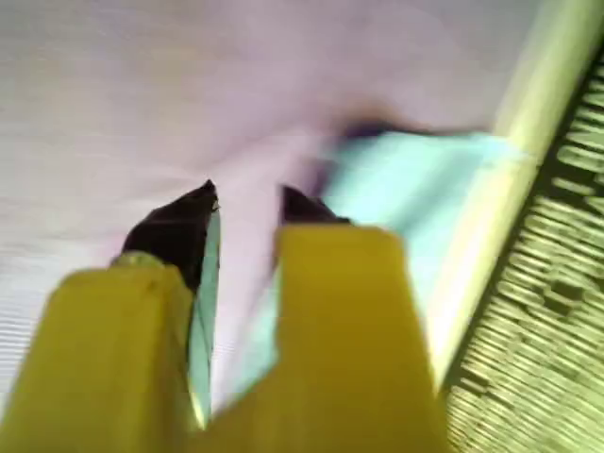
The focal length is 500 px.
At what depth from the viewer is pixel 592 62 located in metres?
0.470

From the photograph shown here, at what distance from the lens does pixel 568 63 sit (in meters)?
0.466

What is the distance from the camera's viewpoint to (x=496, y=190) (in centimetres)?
50.9

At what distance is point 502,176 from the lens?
0.500m

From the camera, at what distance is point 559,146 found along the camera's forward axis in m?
0.504

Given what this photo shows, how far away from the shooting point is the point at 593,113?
0.471 m
